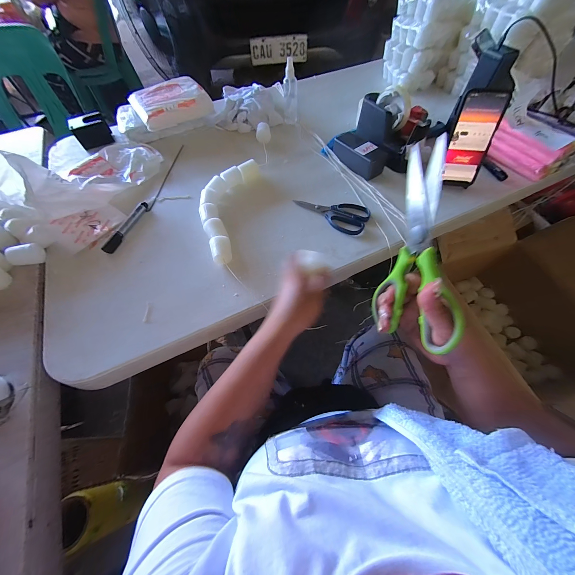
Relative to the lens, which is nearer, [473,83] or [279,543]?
[279,543]

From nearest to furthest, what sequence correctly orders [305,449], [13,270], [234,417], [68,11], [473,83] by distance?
[305,449] < [234,417] < [13,270] < [473,83] < [68,11]

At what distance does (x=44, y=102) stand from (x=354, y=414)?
1.925 metres

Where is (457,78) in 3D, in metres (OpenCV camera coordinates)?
(0.536, -0.660, 0.764)

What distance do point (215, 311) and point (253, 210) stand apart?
248 mm

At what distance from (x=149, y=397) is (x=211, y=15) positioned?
2.490 meters

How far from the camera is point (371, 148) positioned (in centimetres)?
56.6

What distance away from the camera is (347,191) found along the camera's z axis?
22.23 inches

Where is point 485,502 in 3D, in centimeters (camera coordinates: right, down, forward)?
(12.9, 14.0, 15.7)

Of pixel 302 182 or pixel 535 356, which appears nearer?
pixel 302 182

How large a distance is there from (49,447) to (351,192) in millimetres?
691

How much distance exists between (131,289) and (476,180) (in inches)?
29.38

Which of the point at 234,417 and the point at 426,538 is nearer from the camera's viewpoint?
the point at 426,538

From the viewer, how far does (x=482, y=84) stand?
0.563 meters

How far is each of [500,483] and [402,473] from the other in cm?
7.8

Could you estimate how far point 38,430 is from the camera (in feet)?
1.108

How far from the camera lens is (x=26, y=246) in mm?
455

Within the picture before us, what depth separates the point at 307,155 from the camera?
0.639 metres

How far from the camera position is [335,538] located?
18.0 centimetres

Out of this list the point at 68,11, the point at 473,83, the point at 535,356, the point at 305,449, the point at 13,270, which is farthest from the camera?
the point at 68,11

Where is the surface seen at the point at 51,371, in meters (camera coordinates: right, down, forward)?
(-0.357, 0.128, 0.367)

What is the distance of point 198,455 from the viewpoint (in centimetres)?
28.3

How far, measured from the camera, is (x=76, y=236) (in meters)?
0.504
